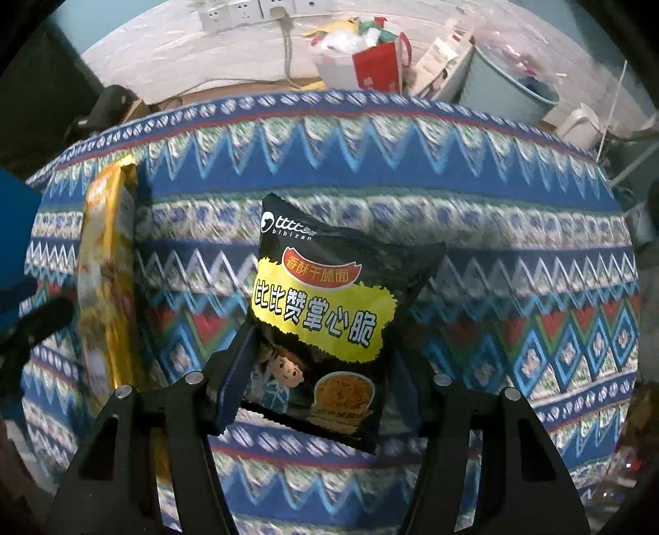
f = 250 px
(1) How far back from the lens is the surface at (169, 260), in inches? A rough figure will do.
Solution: 6 inches.
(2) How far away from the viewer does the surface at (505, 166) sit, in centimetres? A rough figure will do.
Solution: 12 centimetres.
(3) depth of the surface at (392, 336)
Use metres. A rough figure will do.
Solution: 0.09 metres.
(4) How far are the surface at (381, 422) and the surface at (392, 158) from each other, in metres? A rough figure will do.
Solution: 0.15 metres.
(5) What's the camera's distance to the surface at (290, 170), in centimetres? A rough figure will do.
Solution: 14 centimetres.
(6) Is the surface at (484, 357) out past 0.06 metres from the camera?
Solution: Yep.
